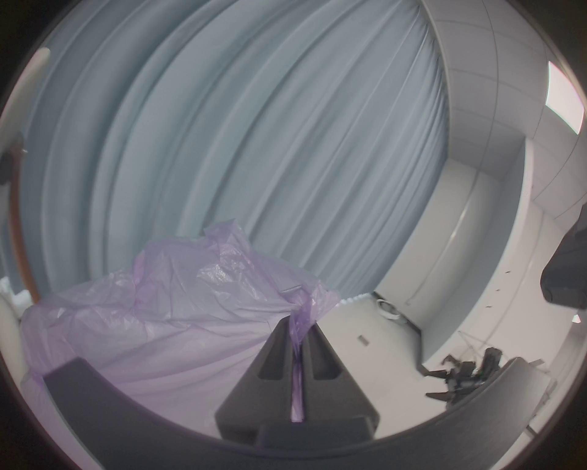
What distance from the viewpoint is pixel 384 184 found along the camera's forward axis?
0.915 metres

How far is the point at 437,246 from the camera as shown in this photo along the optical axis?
177.5 cm

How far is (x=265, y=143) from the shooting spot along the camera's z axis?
0.423m

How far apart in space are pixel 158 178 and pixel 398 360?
6.534ft

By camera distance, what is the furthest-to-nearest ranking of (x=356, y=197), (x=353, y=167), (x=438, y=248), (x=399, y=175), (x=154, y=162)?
(x=438, y=248)
(x=399, y=175)
(x=356, y=197)
(x=353, y=167)
(x=154, y=162)

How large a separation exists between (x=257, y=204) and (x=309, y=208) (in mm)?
290

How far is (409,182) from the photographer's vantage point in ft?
3.740

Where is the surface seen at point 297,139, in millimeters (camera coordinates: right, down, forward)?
(13, -291, 434)

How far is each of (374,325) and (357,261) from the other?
83.7cm

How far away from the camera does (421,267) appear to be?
188.6 centimetres

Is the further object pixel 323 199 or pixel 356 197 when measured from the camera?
pixel 356 197

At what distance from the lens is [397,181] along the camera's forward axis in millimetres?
1002

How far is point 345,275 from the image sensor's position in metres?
1.248

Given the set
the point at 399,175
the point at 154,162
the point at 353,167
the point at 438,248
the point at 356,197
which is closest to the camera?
the point at 154,162

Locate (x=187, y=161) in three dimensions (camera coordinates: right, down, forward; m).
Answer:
(-0.273, -0.191, 0.340)

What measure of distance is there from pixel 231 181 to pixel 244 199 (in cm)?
6.9

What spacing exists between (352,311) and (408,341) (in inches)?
35.70

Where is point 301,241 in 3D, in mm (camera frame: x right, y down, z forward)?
(40, 27, 735)

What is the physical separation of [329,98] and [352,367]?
1462 mm

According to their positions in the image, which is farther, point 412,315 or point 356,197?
point 412,315

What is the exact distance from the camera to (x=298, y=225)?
71.9 centimetres

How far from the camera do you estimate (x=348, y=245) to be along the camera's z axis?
101.6 cm

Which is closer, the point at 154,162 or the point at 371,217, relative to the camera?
the point at 154,162
